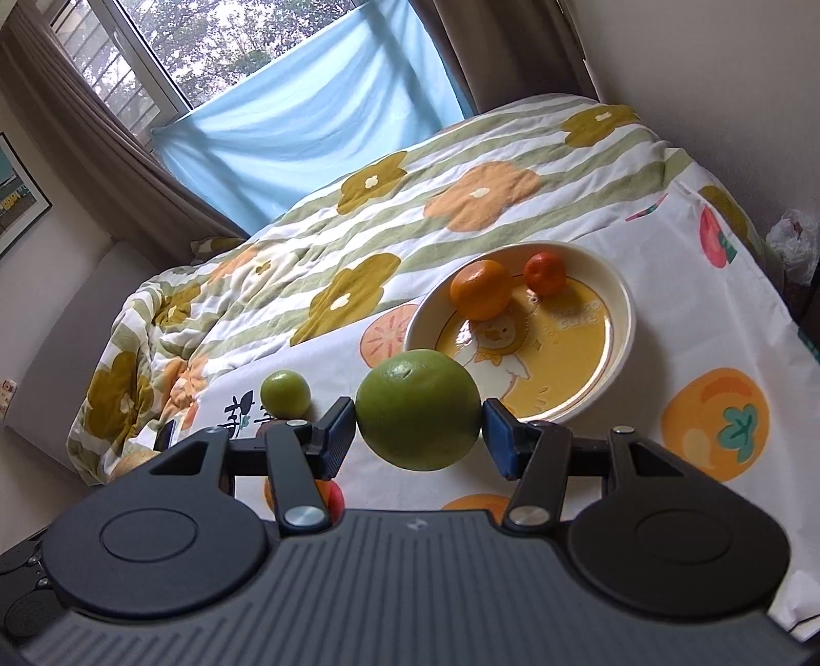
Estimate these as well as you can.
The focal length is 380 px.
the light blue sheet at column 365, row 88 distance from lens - 1381 mm.
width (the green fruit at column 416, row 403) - 45 mm.
